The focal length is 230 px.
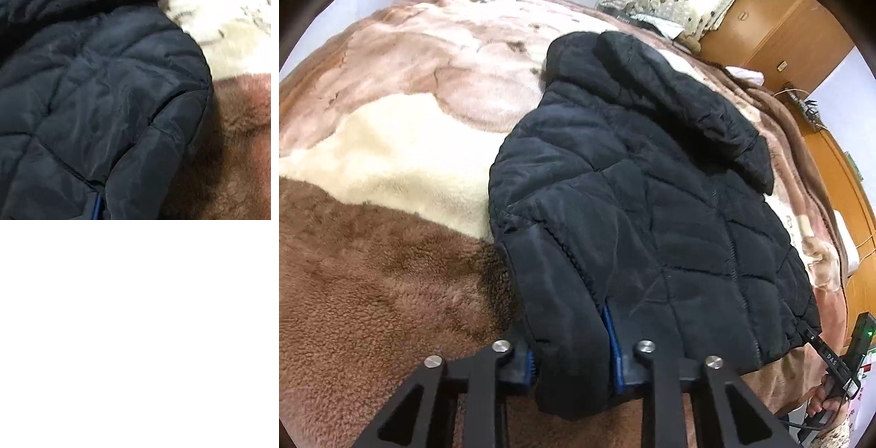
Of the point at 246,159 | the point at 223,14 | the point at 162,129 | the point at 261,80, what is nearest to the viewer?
the point at 162,129

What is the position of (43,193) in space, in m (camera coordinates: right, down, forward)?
(-0.060, 0.052, 0.131)

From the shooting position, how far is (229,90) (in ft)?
0.593

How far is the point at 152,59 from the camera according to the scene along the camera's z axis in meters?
0.168

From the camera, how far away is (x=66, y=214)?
0.121m

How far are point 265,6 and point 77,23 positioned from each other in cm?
26.9

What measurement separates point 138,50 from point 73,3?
6.51 inches

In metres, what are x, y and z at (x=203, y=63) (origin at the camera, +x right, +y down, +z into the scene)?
(0.049, -0.035, 0.158)

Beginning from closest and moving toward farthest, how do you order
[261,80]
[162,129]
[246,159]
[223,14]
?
[162,129] → [246,159] → [261,80] → [223,14]

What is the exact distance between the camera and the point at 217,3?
286 mm

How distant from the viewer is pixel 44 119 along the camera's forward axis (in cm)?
17.3

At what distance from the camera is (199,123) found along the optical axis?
0.121 m

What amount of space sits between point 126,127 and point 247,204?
0.092m

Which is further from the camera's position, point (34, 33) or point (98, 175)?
point (34, 33)

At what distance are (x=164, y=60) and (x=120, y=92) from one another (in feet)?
0.132

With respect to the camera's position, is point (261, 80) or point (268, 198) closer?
point (268, 198)

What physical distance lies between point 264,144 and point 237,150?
2.4 centimetres

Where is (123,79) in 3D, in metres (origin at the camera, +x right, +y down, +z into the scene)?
(-0.008, -0.022, 0.161)

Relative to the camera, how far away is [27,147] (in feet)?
0.524

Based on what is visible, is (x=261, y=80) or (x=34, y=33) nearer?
(x=261, y=80)

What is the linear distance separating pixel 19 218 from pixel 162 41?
0.556 feet

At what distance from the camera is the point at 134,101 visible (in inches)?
5.29

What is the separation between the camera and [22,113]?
18.3 centimetres
